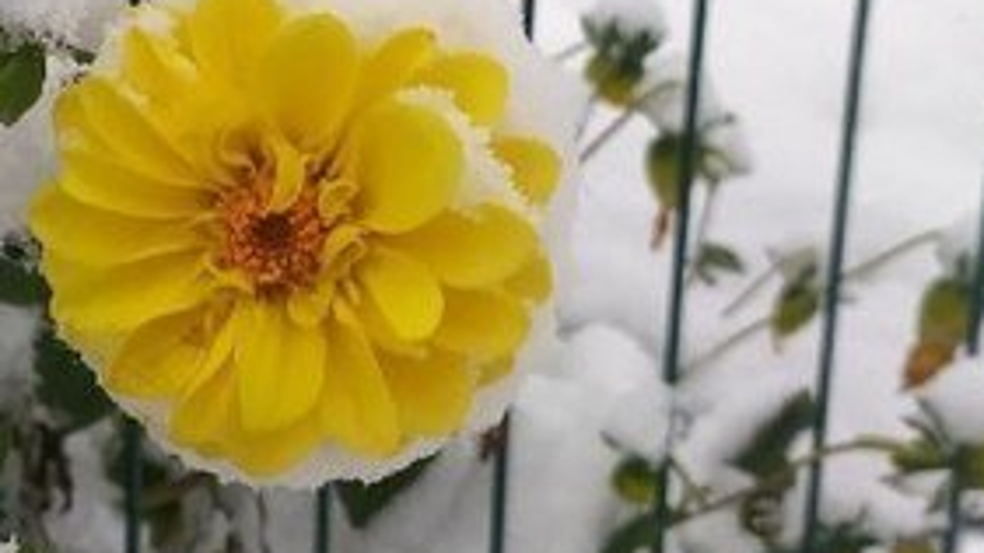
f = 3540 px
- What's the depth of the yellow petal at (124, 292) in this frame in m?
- 0.677 m
